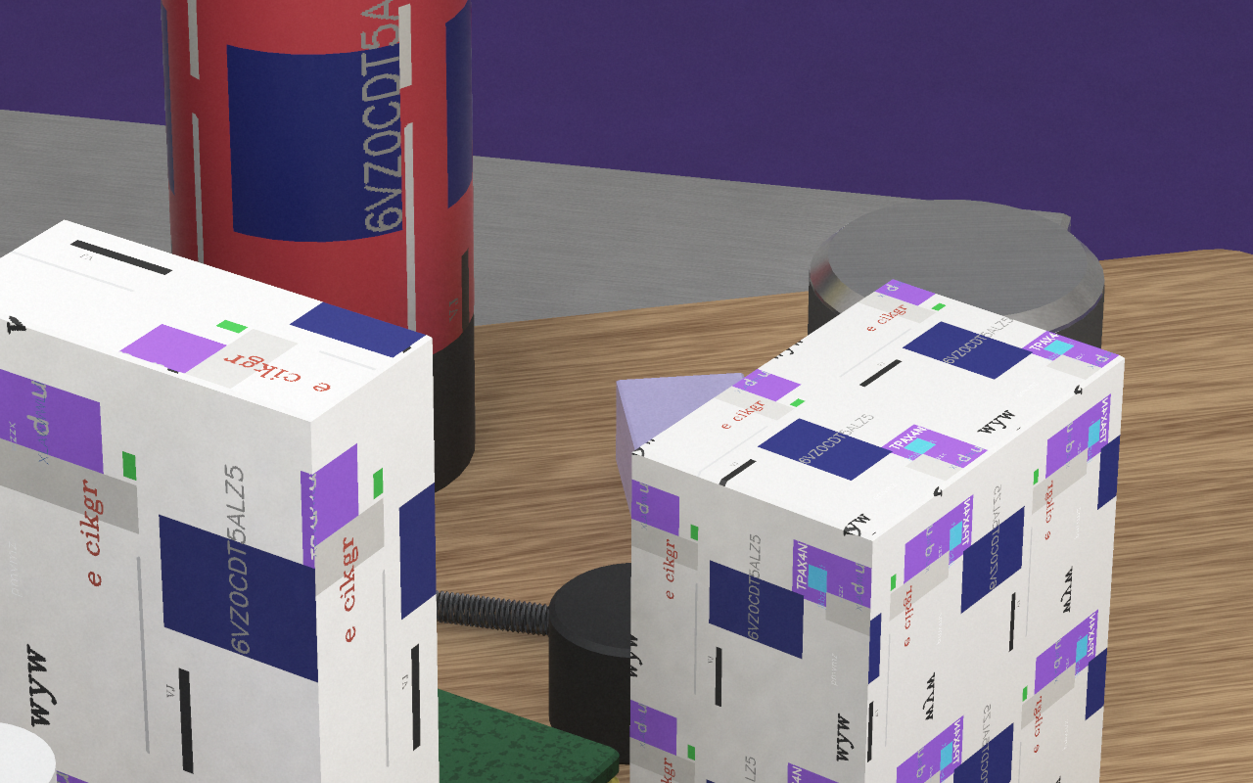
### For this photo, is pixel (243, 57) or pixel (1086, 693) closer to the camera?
pixel (1086, 693)

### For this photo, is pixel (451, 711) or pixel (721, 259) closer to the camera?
pixel (451, 711)

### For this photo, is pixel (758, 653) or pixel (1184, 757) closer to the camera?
pixel (758, 653)

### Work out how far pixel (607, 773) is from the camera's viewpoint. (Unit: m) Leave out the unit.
1.112

